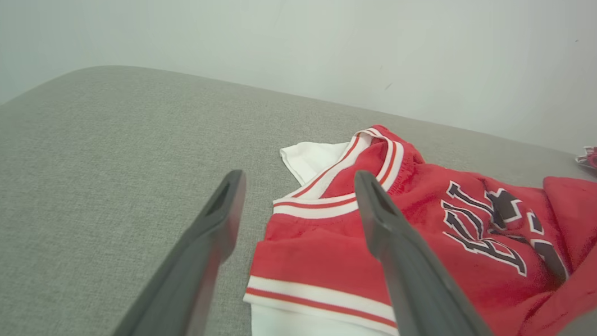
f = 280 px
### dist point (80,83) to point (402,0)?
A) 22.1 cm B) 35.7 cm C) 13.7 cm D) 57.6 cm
D

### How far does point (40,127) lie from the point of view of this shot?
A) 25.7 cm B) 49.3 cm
A

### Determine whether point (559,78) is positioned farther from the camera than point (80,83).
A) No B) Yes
B

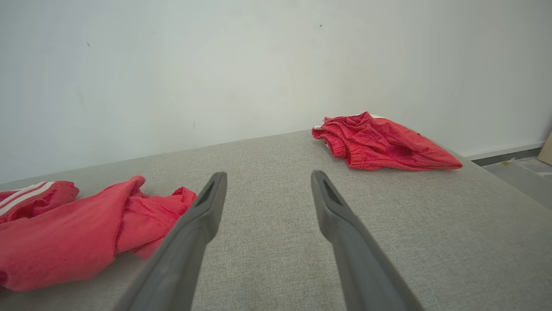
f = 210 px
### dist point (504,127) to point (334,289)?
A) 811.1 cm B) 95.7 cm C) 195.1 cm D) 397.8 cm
B

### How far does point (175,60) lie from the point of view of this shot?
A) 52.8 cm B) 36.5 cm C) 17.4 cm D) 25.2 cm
A

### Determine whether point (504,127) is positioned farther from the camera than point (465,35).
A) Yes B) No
A

